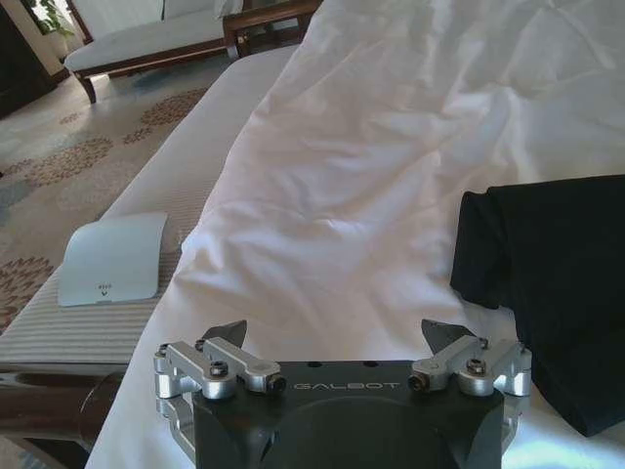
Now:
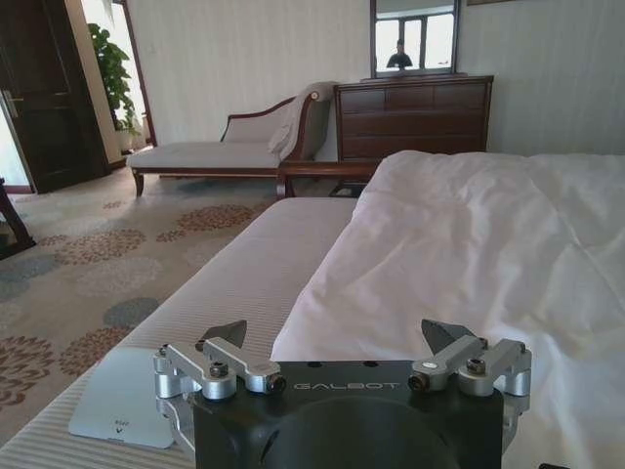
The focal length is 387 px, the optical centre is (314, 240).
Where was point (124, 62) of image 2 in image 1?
out of view
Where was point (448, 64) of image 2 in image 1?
out of view
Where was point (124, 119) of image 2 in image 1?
[48, 19]
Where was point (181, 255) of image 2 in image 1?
[152, 151]
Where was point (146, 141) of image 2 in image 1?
[84, 42]
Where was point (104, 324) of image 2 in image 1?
hidden
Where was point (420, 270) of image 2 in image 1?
[374, 71]
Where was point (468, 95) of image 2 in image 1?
out of view
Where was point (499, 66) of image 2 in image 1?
out of view
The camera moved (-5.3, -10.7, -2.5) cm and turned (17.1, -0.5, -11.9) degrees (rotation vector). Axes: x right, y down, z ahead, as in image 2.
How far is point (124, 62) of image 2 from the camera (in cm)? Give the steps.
Same point in image 1: out of view, so can't triangulate
Depth ≈ 486.2 cm
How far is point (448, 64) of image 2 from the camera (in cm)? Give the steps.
Same point in image 1: out of view, so can't triangulate
Depth ≈ 313.1 cm
